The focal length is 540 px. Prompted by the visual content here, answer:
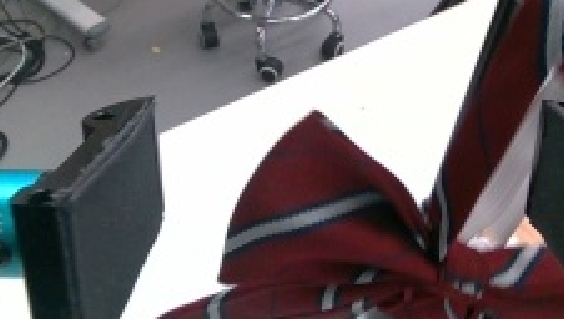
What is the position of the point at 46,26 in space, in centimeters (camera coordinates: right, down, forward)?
(-67.7, -38.4, 153.4)

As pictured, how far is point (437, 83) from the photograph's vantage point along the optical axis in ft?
1.238

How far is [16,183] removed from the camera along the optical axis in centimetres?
7.7

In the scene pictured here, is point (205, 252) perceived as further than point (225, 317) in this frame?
Yes

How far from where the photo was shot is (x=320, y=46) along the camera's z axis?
1447 millimetres

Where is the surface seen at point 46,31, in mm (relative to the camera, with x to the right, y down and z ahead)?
(-670, -366, 1521)

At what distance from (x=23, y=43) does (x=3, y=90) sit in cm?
17.6

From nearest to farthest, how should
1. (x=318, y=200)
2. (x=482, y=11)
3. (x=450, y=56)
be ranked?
(x=318, y=200), (x=450, y=56), (x=482, y=11)

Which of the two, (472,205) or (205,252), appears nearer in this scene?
(472,205)

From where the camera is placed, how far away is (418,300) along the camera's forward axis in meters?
0.166

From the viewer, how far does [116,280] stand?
8.3 cm

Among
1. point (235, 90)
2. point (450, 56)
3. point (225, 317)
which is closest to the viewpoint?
point (225, 317)

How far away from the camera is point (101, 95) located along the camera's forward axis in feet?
4.431

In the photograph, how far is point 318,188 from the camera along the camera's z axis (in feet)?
0.495

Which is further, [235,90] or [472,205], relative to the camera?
[235,90]

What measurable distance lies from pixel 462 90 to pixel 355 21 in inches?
48.49

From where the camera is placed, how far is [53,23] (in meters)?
1.549

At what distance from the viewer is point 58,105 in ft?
4.359

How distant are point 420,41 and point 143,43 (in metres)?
1.208

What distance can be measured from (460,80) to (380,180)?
0.261 m

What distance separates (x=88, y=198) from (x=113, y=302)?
0.019 meters

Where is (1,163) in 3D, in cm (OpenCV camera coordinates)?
(-61.6, 0.7, 120.3)

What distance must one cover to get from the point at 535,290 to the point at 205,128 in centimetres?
23.6
